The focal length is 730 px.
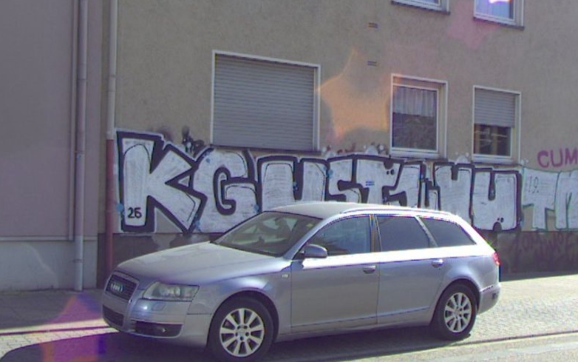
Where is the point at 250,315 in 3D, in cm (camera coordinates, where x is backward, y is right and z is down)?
(-679, -36, 122)

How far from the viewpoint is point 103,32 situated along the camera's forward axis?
10.6 m

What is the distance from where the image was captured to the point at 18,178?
389 inches

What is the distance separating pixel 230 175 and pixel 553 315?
17.0ft

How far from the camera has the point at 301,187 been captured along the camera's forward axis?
12.6m

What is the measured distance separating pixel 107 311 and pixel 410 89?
29.1ft

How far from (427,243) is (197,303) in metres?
3.02

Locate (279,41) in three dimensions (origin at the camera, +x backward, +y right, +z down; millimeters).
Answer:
(-12291, -186, -2253)

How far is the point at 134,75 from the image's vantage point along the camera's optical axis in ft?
35.7

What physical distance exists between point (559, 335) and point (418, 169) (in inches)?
226

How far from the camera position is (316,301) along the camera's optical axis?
728 cm

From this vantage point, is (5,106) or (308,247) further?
(5,106)

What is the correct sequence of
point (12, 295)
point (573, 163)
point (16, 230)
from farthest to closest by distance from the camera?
1. point (573, 163)
2. point (16, 230)
3. point (12, 295)

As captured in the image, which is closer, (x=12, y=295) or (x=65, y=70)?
(x=12, y=295)

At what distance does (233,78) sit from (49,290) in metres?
4.44

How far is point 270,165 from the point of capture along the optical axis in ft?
39.9

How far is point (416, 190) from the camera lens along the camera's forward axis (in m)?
14.0

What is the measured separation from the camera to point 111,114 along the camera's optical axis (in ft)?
35.0

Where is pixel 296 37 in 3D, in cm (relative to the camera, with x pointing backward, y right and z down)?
(-1257, 10, -236)

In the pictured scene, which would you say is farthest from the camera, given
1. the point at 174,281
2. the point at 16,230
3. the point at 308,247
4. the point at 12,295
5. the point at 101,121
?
the point at 101,121

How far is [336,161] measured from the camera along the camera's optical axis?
12962 mm

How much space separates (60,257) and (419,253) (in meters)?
5.20

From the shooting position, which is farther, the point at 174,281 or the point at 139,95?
the point at 139,95
